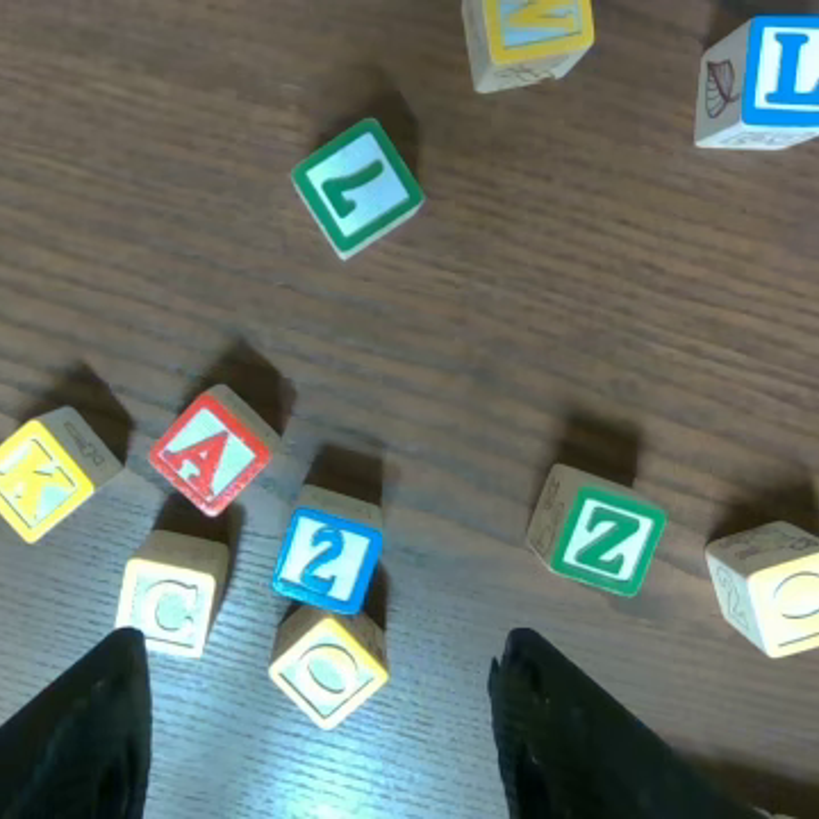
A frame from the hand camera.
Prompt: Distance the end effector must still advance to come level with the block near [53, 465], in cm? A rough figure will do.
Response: About 13 centimeters.

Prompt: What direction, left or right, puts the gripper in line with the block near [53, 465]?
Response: Hmm, left.

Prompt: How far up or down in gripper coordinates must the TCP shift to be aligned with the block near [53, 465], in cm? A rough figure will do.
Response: Go 5 centimeters down.

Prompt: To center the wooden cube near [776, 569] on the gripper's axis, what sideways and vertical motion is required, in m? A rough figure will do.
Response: Move 0.14 meters right and 0.07 meters down.

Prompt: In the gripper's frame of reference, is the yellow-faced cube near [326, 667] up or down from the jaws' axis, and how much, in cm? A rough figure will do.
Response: Shift 11 centimeters down.

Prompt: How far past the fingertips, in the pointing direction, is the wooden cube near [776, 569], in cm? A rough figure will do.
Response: That'd be 11 centimeters.

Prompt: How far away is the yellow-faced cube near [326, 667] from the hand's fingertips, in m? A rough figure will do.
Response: The gap is 0.15 meters.

